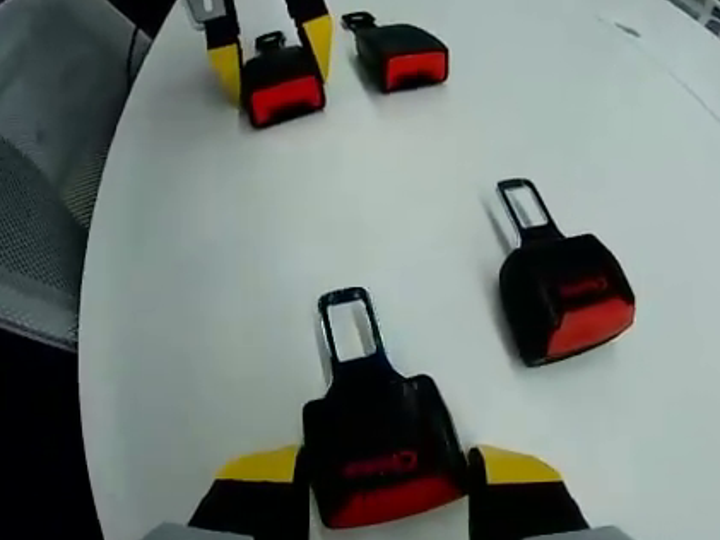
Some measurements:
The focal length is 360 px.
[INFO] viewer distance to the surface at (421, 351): 148 millimeters
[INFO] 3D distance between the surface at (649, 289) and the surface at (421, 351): 137 millimeters
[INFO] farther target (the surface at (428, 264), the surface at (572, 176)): the surface at (572, 176)
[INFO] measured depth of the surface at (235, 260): 177 millimeters
